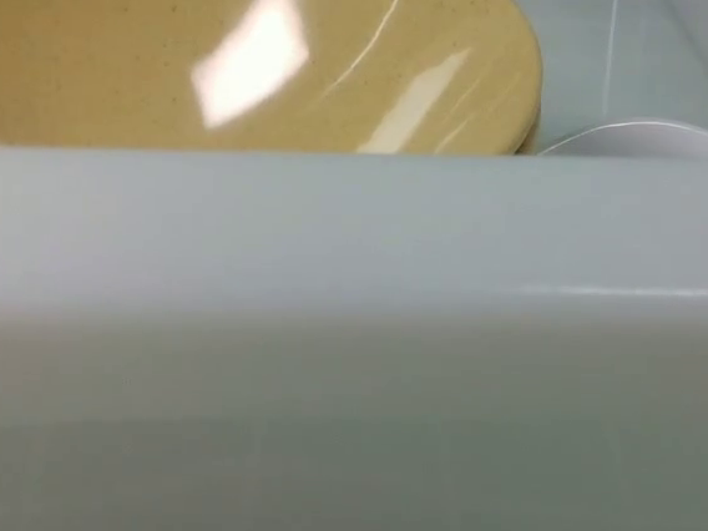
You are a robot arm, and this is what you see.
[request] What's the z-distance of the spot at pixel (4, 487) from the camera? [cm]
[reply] 16.3 cm.
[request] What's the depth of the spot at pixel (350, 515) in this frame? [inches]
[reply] 6.8 in.
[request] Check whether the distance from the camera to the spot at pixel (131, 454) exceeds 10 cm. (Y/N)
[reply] Y.
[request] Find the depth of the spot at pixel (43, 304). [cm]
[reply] 12.6 cm.
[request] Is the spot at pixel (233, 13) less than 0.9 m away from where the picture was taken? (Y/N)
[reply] Y.
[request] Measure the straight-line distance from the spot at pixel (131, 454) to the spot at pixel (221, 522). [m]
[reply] 0.023 m.
